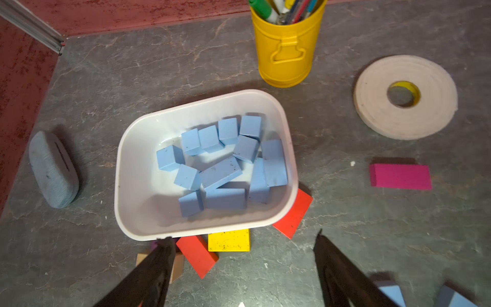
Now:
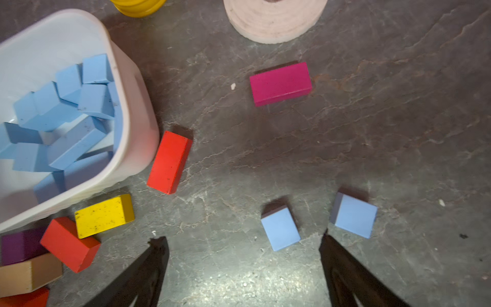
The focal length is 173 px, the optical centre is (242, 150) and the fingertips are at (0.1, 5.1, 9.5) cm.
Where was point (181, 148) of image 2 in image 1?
[307, 205]
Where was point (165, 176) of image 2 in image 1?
[289, 223]
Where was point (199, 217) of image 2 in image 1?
[308, 265]
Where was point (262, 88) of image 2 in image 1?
[384, 176]
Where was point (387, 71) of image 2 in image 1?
out of view
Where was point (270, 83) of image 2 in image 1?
[392, 173]
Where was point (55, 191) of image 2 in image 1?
[196, 207]
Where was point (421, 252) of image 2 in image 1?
out of view
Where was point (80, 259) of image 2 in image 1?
[205, 266]
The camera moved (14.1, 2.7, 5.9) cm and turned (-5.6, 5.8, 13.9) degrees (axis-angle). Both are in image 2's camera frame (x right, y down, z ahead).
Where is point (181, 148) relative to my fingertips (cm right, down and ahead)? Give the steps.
Same point in image 1: (307, 205)
Lens distortion: small
Without the rotation = (307, 205) rotated by (5.6, -5.8, -13.9) degrees = (295, 171)
Shift in x = 295 - 181 = 114 px
Pixels from centre = 295 - 242 = 53 px
Depth = (focal length · move right - pixels from centre · move ahead) / shift = (173 · 14.1 - 53 · 5.9) / 114 = (2439.3 - 312.7) / 114 = 2126.6 / 114 = 18.7 cm
Right of the camera = (x - centre x) · depth / focal length = (181 - 242) · 18.7 / 173 = -6.6 cm
Down from the camera = (y - centre y) · depth / focal length = (148 - 150) · 18.7 / 173 = -0.2 cm
From the fingertips = (right, down, depth) - fingertips = (-6.6, -0.2, 18.7) - (0.1, 5.1, 9.5) = (-6.7, -5.3, 9.2) cm
Would closing now pinch that exact spot? no
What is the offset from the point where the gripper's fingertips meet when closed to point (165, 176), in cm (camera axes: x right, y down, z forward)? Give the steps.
Same point in image 1: (289, 223)
Lens distortion: small
Without the rotation = (289, 223) rotated by (5.6, -5.8, -13.9) degrees = (283, 192)
Shift in x = 283 - 165 = 118 px
Pixels from centre = 283 - 242 = 41 px
Depth = (focal length · move right - pixels from centre · move ahead) / shift = (173 · 14.1 - 41 · 5.9) / 118 = (2439.3 - 241.9) / 118 = 2197.4 / 118 = 18.6 cm
Right of the camera = (x - centre x) · depth / focal length = (165 - 242) · 18.6 / 173 = -8.3 cm
Down from the camera = (y - centre y) · depth / focal length = (176 - 150) · 18.6 / 173 = 2.8 cm
From the fingertips = (right, down, depth) - fingertips = (-8.3, 2.8, 18.6) - (0.1, 5.1, 9.5) = (-8.4, -2.3, 9.1) cm
Would closing now pinch that exact spot? no
